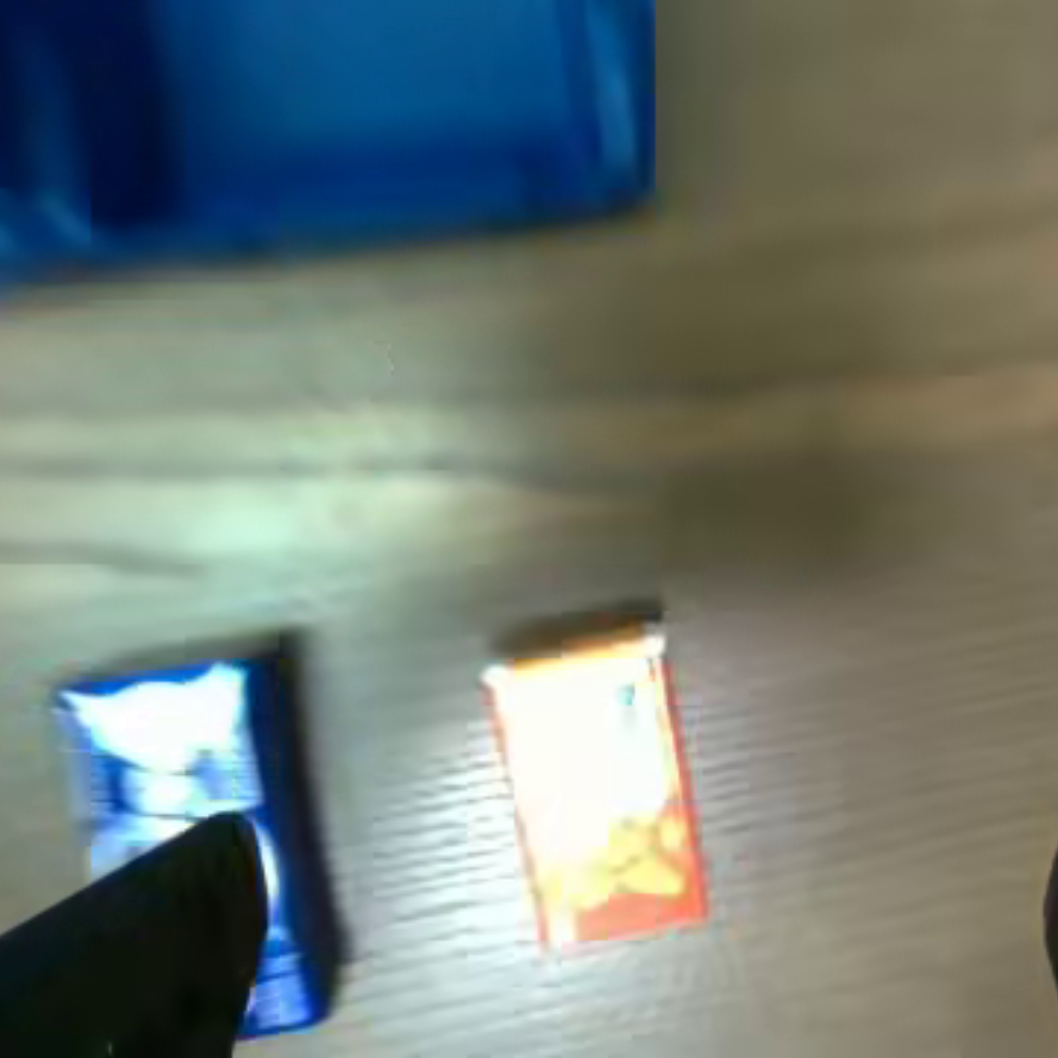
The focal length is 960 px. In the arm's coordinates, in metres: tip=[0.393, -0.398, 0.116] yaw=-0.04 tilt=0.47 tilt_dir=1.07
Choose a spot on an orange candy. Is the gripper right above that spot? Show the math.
Orange candy: pixel (592, 792)
Going straight down, the gripper lands at: (556, 677)
Gap right in the picture ~ 0.007 m
Gap up in the picture ~ -0.025 m
Picture right, in the arm's axes = (cos(yaw), sin(yaw)) = (cos(-0.04), sin(-0.04)) = (0.999, -0.040)
Picture up, in the arm's axes = (-sin(yaw), cos(yaw)) = (0.040, 0.999)
Move = gap right * picture right + gap up * picture up = 0.007 * (0.999, -0.040) + (-0.025) * (0.040, 0.999) = (0.006, -0.025) m
Target = tip + move = (0.393, -0.398) + (0.006, -0.025) = (0.399, -0.423) m
Length of the move = sqrt(0.006**2 + (-0.025)**2) = 0.026 m
Lined up (within 0.02 m)? 0.026 >= 0.02, so no
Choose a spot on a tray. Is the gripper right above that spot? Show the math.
Tray: pixel (186, 119)
Going straight down, the gripper lands at: (556, 677)
Gap right in the picture ~ -0.077 m
Gap up in the picture ~ 0.114 m
Picture right, in the arm's axes = (cos(yaw), sin(yaw)) = (cos(-0.04), sin(-0.04)) = (0.999, -0.040)
Picture up, in the arm's axes = (-sin(yaw), cos(yaw)) = (0.040, 0.999)
Move = gap right * picture right + gap up * picture up = -0.077 * (0.999, -0.040) + 0.114 * (0.040, 0.999) = (-0.072, 0.117) m
Target = tip + move = (0.393, -0.398) + (-0.072, 0.117) = (0.321, -0.281) m
Length of the move = sqrt((-0.072)**2 + 0.117**2) = 0.137 m
Lined up (within 0.02 m)? 0.137 >= 0.02, so no
